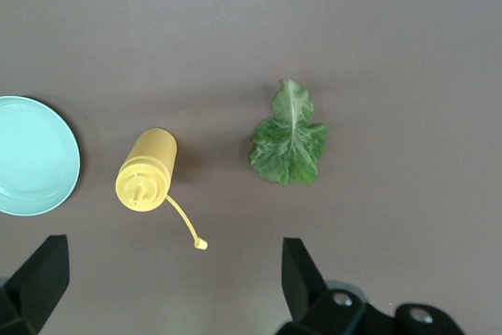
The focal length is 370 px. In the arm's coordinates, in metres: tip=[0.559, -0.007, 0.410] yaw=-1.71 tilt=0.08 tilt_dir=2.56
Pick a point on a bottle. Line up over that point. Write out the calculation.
Bottle: at (143, 180)
Going straight down, the gripper lands at: (202, 102)
Offset right in the picture ≈ -0.063 m
Offset up in the picture ≈ -0.061 m
Picture right, in the arm's axes = (cos(yaw), sin(yaw)) = (cos(-1.71), sin(-1.71)) = (-0.139, -0.990)
Picture up, in the arm's axes = (-sin(yaw), cos(yaw)) = (0.990, -0.139)
Move = offset right · picture right + offset up · picture up = -0.063 · (-0.139, -0.990) + (-0.061) · (0.990, -0.139) = (-0.052, 0.071) m
Target = tip + move = (0.559, -0.007) + (-0.052, 0.071) = (0.507, 0.064) m
Length of the move = √((-0.052)² + 0.071²) = 0.088 m
Lined up before moving (within 0.02 m)? 0.088 ≥ 0.02, so no
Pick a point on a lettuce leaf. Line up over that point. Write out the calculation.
Lettuce leaf: at (290, 144)
Going straight down, the gripper lands at: (202, 102)
Offset right in the picture ≈ 0.136 m
Offset up in the picture ≈ -0.063 m
Picture right, in the arm's axes = (cos(yaw), sin(yaw)) = (cos(-1.71), sin(-1.71)) = (-0.139, -0.990)
Picture up, in the arm's axes = (-sin(yaw), cos(yaw)) = (0.990, -0.139)
Move = offset right · picture right + offset up · picture up = 0.136 · (-0.139, -0.990) + (-0.063) · (0.990, -0.139) = (-0.081, -0.126) m
Target = tip + move = (0.559, -0.007) + (-0.081, -0.126) = (0.478, -0.133) m
Length of the move = √((-0.081)² + (-0.126)²) = 0.150 m
Lined up before moving (within 0.02 m)? 0.150 ≥ 0.02, so no
